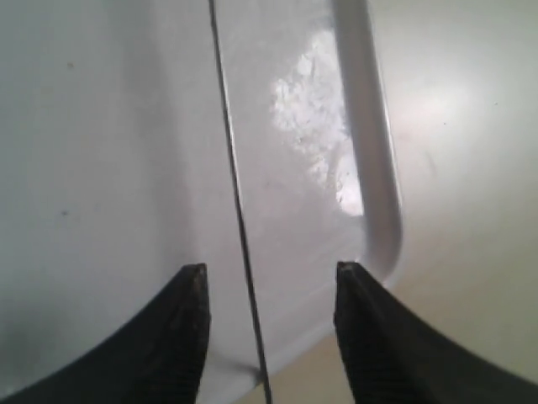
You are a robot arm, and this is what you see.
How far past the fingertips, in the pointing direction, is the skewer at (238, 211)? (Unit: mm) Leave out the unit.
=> 49
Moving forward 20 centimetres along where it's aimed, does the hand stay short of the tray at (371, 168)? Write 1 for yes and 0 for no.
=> 0
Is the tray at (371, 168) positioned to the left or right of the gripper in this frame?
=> right
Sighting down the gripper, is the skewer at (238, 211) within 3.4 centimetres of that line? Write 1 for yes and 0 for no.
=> 1
